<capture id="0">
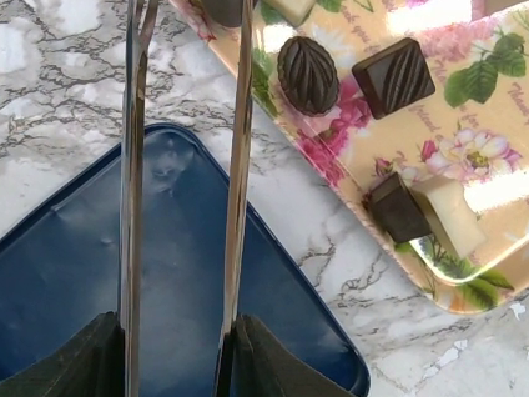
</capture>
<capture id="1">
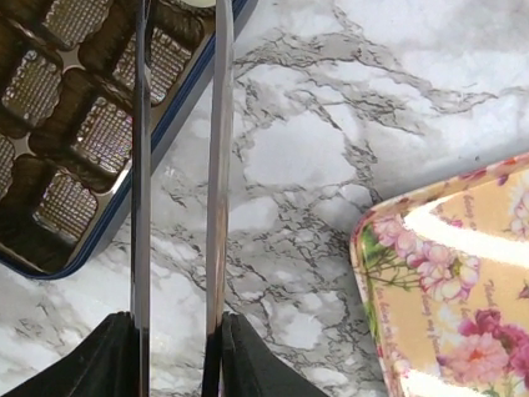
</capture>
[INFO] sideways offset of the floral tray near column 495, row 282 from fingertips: right by 169mm
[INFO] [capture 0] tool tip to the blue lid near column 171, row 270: 112mm
